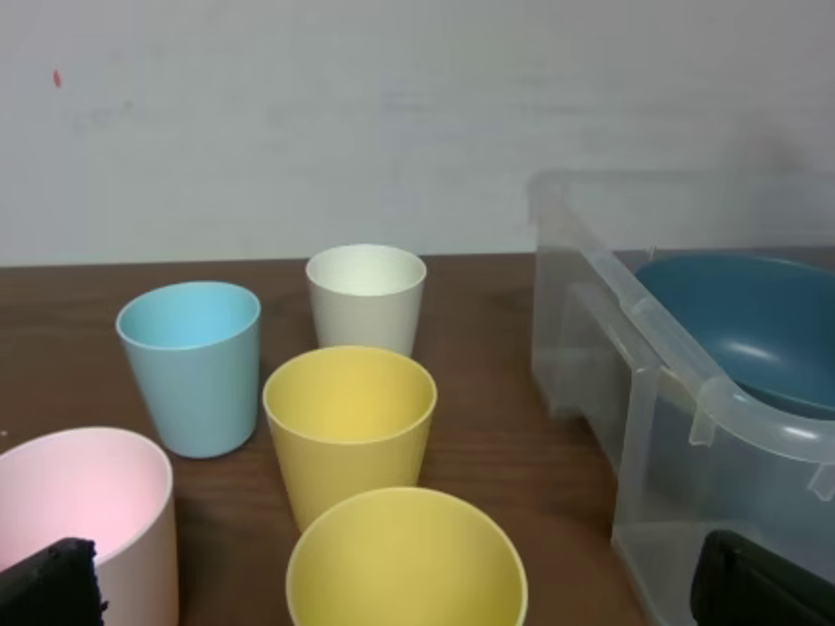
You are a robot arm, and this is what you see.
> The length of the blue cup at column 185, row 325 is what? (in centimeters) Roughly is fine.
about 10 centimeters
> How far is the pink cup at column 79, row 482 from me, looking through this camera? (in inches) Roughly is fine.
about 10 inches
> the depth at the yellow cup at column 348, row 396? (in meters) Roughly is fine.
about 0.32 meters
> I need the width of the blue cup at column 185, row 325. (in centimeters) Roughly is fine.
about 7 centimeters
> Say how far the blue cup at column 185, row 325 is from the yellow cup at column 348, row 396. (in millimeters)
about 120 millimeters
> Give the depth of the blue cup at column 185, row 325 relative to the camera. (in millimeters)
about 374 millimeters
